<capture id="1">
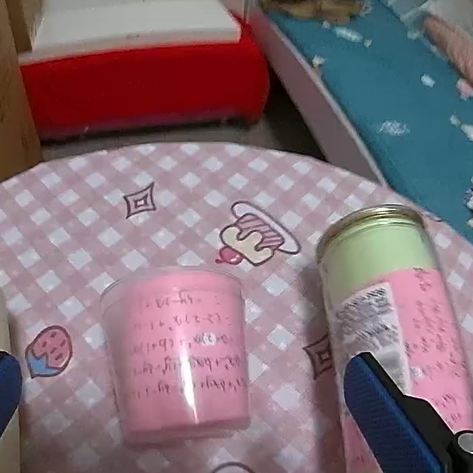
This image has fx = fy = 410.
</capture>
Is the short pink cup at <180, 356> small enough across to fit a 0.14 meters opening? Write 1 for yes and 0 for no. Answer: 1
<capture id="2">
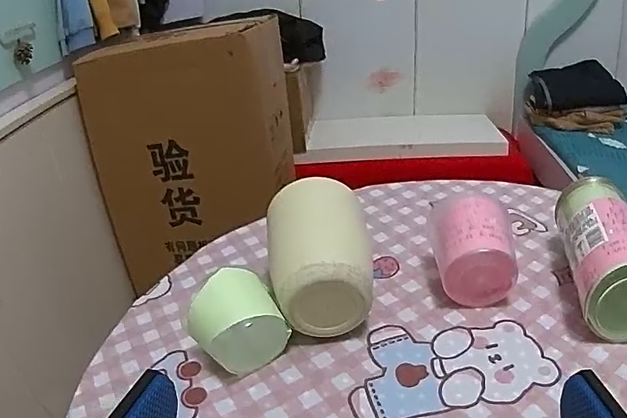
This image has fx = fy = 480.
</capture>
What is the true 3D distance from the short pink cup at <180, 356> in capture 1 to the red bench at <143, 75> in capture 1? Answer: It's about 1.149 meters.
